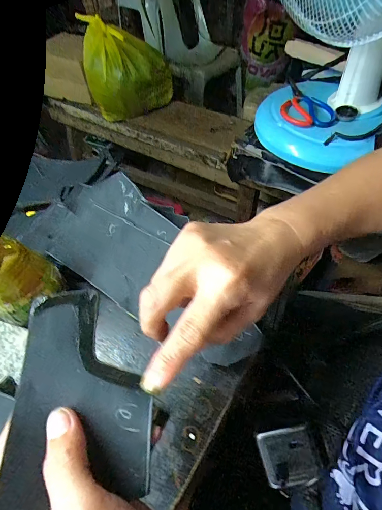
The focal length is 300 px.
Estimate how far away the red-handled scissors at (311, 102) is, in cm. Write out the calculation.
Opposite edges: (279, 112), (336, 112)
Real size across the view ≈ 11.8 cm
Size in pixels = 336 - 279 = 57 px
Depth = focal length * real size / size in pixels = 300 * 11.8 / 57 = 62.1 cm
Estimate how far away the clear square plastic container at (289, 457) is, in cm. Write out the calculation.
Opposite edges: (282, 428), (298, 486)
Real size across the view ≈ 5.4 cm
Size in pixels = sqrt((298 - 282)^2 + (486 - 428)^2) = 60 px
Depth = focal length * real size / size in pixels = 300 * 5.4 / 60 = 27.0 cm
